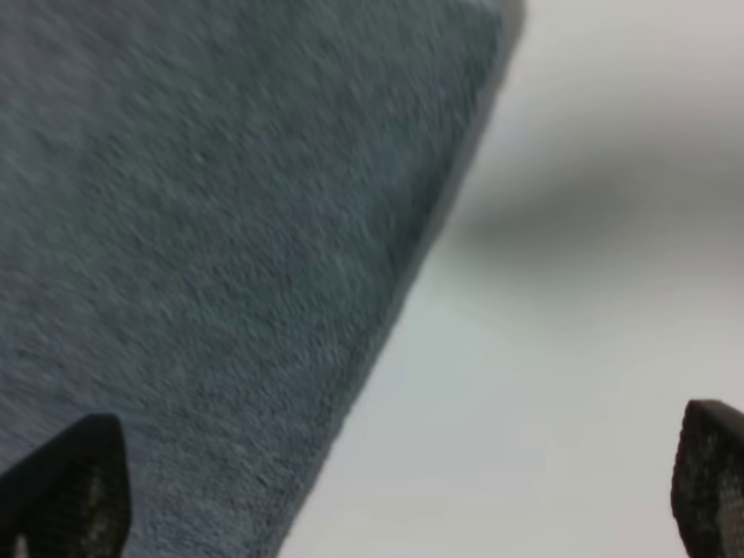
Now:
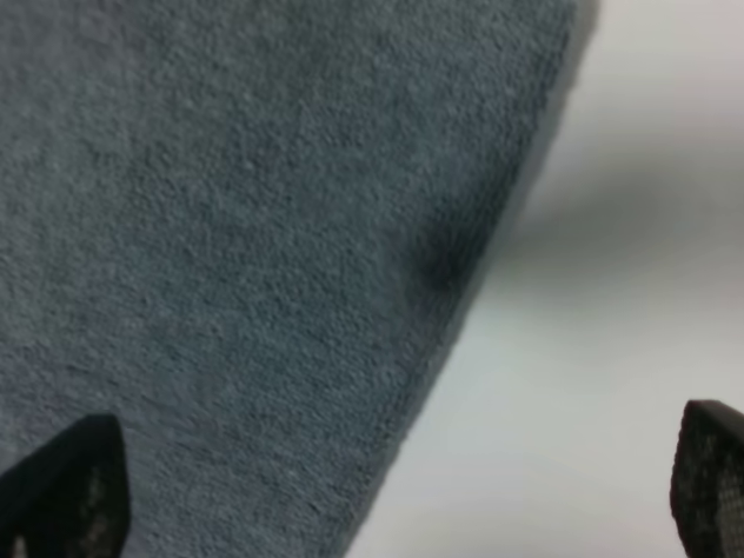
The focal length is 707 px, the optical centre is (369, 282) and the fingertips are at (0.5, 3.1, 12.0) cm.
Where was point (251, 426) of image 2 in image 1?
[199, 404]
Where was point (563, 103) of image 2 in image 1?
[492, 102]
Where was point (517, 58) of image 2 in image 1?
[449, 61]
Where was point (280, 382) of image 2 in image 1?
[228, 362]
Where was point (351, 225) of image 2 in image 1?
[296, 213]
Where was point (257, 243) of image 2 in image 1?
[205, 230]
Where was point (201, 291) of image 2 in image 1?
[150, 276]
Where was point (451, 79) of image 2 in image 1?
[389, 79]
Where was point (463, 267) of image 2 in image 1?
[400, 253]
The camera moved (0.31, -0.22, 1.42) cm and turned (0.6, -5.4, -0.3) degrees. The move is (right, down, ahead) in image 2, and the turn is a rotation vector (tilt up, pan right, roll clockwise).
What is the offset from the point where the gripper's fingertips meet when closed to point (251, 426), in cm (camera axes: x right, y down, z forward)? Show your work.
Match in image 1: (199, 404)
Lens distortion: small
Without the rotation = (199, 404) rotated by (-0.6, 5.4, 0.3) degrees = (267, 409)
Parallax in y = 409 - 426 = -17 px
Pixels from centre = 409 - 282 = 127 px
Depth = (focal length * move down - pixels from centre * move ahead) / parallax = (707 * (-0.22) - 127 * 1.42) / (-17) = (-155.54 - 180.34) / (-17) = -335.88 / (-17) = 19.8 cm
Right of the camera = (x - centre x) * depth / focal length = (251 - 369) * 19.8 / 707 = -3.3 cm
Down from the camera = (y - centre y) * depth / focal length = (426 - 282) * 19.8 / 707 = 4.0 cm
Offset = (right, down, depth) - fingertips = (-3.3, 4.0, 19.8) - (0.5, 3.1, 12.0) = (-3.8, 0.9, 7.8) cm
Between the fingers? no
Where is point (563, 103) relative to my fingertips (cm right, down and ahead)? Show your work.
Match in image 1: (492, 102)
Lens distortion: small
Without the rotation = (492, 102) rotated by (-0.6, 5.4, 0.3) degrees = (563, 107)
Parallax in y = 107 - 103 = 4 px, too small to triangulate
Depth: about 16.9 cm
Right of the camera = (x - centre x) * depth / focal length = (563 - 369) * 16.9 / 707 = 4.6 cm
Down from the camera = (y - centre y) * depth / focal length = (103 - 282) * 16.9 / 707 = -4.3 cm
Offset = (right, down, depth) - fingertips = (4.6, -4.3, 16.9) - (0.5, 3.1, 12.0) = (4.1, -7.4, 4.9) cm
Between the fingers? no
